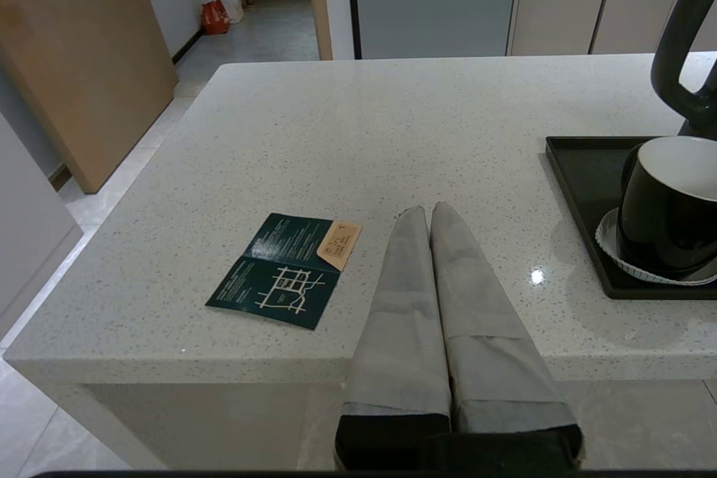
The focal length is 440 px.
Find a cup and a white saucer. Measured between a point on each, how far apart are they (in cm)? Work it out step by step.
Cup: pixel (696, 183), depth ≈ 33.2 cm
White saucer: pixel (708, 273), depth ≈ 35.8 cm
Offset in the image plane ≈ 7.5 cm
Depth offset = 35.8 - 33.2 = 2.6 cm
Straight-line distance = √(offset in the image plane² + depth offset²) = √(7.5² + 2.6²) = 7.9 cm
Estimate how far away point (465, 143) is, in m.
0.550
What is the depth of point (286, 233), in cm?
42.4
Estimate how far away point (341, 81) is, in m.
0.692
